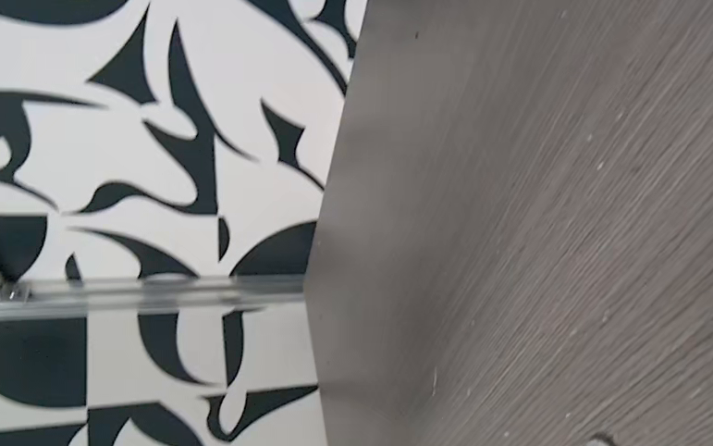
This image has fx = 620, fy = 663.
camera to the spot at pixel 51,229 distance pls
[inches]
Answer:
approx. 34.4 in
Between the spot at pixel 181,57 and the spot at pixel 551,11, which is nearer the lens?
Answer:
the spot at pixel 551,11
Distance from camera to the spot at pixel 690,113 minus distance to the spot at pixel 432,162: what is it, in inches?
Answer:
approx. -9.6 in
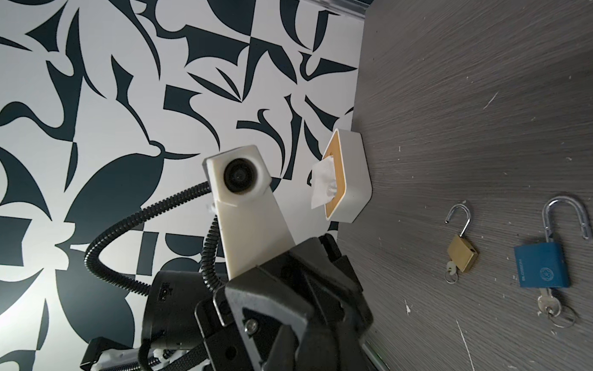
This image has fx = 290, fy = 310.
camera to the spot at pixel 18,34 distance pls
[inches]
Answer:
approx. 25.4 in
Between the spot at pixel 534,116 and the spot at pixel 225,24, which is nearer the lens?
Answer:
the spot at pixel 534,116
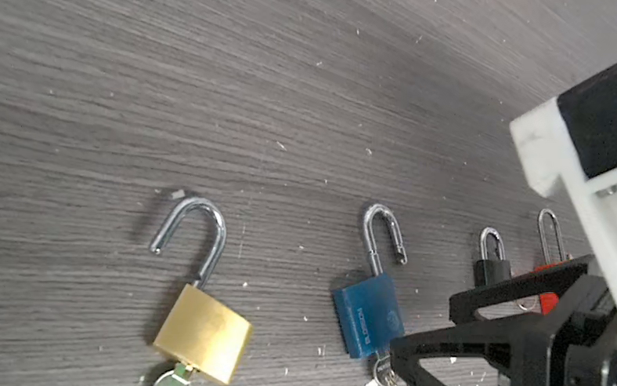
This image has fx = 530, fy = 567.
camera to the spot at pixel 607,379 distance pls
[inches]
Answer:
approx. 6.2 in
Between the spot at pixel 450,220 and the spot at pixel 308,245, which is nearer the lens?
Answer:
the spot at pixel 308,245
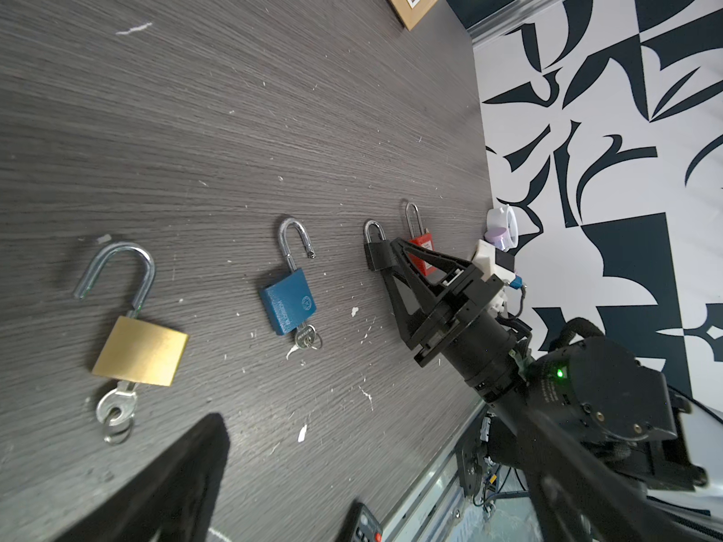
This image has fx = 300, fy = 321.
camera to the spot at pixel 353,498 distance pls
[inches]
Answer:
approx. 10.9 in
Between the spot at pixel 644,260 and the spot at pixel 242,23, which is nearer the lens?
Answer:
the spot at pixel 242,23
